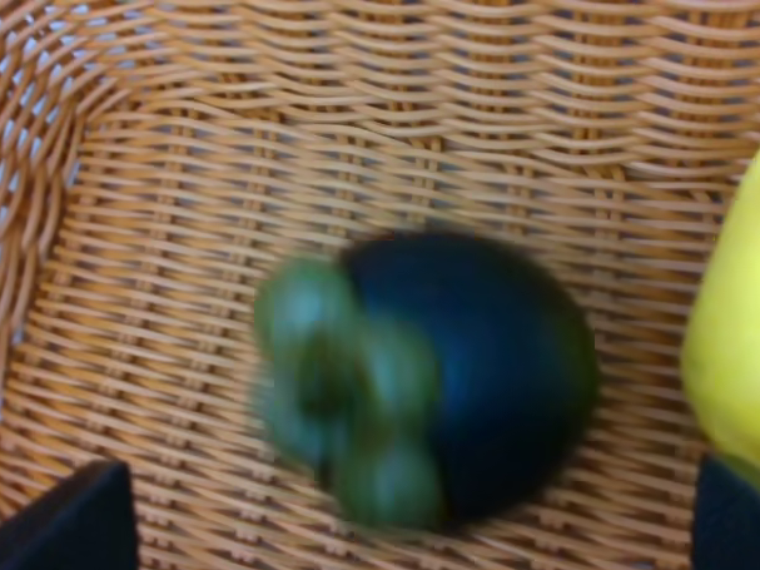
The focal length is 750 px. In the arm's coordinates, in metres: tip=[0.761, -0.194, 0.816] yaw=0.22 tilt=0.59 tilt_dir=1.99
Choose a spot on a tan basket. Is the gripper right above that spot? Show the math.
Tan basket: at (187, 143)
Spot straight below the gripper: (431, 493)
Offset right in the picture ≈ -0.073 m
Offset up in the picture ≈ 0.092 m
Picture right, in the arm's axes = (cos(yaw), sin(yaw)) = (cos(0.22), sin(0.22)) = (0.976, 0.218)
Picture up, in the arm's axes = (-sin(yaw), cos(yaw)) = (-0.218, 0.976)
Move = offset right × picture right + offset up × picture up = -0.073 × (0.976, 0.218) + 0.092 × (-0.218, 0.976) = (-0.091, 0.074) m
Goal = tip + move = (0.761, -0.194) + (-0.091, 0.074) = (0.670, -0.120) m
Distance to move = √((-0.091)² + 0.074²) = 0.117 m
Lined up (within 0.02 m)? 0.117 ≥ 0.02, so no
